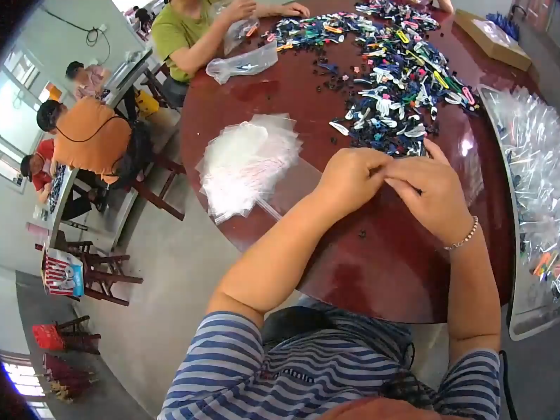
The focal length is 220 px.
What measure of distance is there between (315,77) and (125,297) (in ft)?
6.537

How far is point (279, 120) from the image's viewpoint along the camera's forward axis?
0.439m

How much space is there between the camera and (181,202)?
1498 millimetres

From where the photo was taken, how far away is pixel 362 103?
0.397 metres

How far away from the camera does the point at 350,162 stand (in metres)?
0.250

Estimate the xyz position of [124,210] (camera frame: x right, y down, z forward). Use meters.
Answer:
(-1.333, 0.007, 1.503)

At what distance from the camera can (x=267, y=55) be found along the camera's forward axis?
0.529 m

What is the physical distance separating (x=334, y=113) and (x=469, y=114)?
348mm

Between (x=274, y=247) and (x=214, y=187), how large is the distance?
0.204 m

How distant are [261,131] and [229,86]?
0.295 m

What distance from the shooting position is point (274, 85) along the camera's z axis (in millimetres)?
496

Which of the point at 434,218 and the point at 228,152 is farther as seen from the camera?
the point at 228,152

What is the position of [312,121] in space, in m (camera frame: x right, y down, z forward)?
(0.064, -0.183, 0.419)

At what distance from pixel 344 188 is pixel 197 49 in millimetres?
708

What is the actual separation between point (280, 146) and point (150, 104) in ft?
7.297

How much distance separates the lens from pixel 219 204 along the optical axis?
40.4 centimetres

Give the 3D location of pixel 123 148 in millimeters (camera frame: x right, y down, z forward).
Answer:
(-810, -311, 868)

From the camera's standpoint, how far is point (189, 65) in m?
0.603

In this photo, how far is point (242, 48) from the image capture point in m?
0.619
